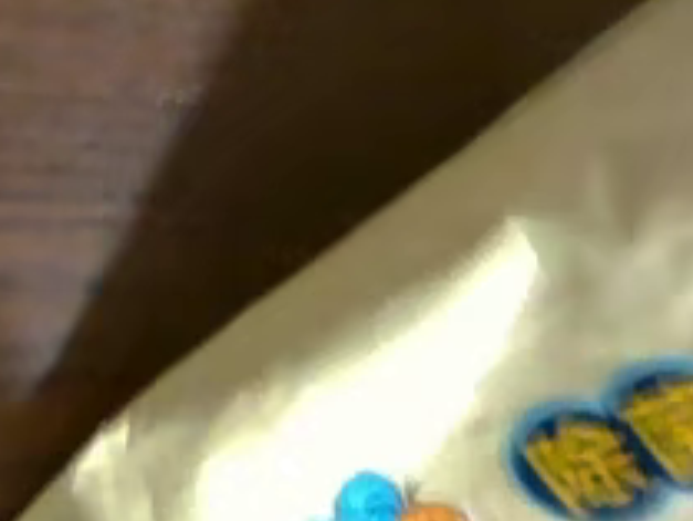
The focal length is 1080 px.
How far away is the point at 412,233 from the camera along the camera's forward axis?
0.326 ft

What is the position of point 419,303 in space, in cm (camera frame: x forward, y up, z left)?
(9.8, -0.4, -0.6)

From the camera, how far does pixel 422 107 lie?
10.1 centimetres

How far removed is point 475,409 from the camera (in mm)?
103

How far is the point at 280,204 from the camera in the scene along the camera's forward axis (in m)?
0.10

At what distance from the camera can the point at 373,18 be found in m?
0.10

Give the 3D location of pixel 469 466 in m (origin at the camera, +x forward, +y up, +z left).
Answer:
(0.104, -0.019, -0.011)

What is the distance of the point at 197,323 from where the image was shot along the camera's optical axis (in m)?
0.10

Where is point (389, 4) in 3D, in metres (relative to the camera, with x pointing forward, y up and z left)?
(0.097, 0.022, -0.003)

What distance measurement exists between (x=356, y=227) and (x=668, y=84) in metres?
0.03

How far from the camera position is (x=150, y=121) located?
3.56 inches

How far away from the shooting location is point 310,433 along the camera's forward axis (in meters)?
0.10

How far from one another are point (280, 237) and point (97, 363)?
2.0cm

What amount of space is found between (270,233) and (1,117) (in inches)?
1.05

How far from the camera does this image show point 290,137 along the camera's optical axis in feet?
0.32

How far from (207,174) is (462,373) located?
29mm
